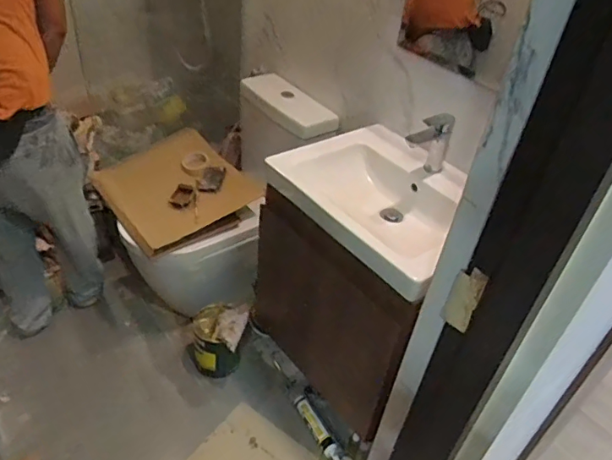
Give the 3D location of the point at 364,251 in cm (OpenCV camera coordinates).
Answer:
(12.7, 4.7, 108.7)

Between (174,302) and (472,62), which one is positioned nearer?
(174,302)

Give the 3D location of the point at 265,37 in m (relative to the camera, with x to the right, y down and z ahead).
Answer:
(-0.150, -0.704, 1.841)

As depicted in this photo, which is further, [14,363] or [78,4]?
[78,4]

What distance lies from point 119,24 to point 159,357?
1.621 m

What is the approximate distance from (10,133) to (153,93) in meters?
1.050

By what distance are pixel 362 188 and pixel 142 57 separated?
164.6 cm

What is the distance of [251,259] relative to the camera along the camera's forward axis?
5.346 feet

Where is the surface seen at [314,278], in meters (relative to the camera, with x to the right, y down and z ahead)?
(0.023, 0.127, 1.319)

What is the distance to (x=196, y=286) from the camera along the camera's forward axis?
1.667 metres

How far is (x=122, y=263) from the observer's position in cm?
203.0

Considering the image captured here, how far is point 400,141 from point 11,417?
1.370 metres

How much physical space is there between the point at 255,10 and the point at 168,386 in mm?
1347

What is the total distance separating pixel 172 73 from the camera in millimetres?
2398

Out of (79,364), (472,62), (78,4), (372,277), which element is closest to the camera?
(372,277)

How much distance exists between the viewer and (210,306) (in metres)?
1.696

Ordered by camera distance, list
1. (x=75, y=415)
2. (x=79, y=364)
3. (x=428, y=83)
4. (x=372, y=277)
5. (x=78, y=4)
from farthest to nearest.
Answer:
1. (x=78, y=4)
2. (x=79, y=364)
3. (x=75, y=415)
4. (x=428, y=83)
5. (x=372, y=277)

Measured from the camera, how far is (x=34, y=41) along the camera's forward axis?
122.2 cm

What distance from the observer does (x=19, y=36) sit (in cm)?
117.7

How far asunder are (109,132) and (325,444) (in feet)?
5.100

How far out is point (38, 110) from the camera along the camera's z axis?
4.039 ft

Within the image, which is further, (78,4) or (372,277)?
(78,4)

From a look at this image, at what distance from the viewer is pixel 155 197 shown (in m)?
1.633
